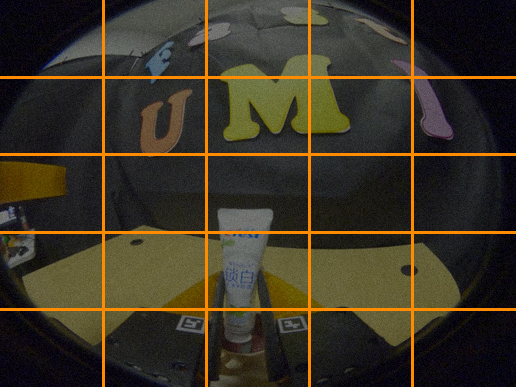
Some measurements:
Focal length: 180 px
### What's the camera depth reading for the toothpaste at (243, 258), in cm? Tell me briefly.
Roughly 10.8 cm from the viewpoint.

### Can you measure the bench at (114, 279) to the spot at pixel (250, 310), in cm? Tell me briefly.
Roughly 40.0 cm.

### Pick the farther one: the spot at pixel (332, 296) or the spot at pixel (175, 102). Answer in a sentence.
The spot at pixel (175, 102) lies farther out.

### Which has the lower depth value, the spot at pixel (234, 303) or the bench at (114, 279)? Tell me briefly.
The spot at pixel (234, 303), by the look of it.

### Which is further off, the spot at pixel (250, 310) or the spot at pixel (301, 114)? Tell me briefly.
The spot at pixel (301, 114), by depth.

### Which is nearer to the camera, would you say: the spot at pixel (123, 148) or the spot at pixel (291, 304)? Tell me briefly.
The spot at pixel (291, 304), I think.

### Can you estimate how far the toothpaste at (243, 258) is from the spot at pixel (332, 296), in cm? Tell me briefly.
About 28.8 cm apart.

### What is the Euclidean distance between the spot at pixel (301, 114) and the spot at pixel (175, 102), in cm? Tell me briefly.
About 47.4 cm.

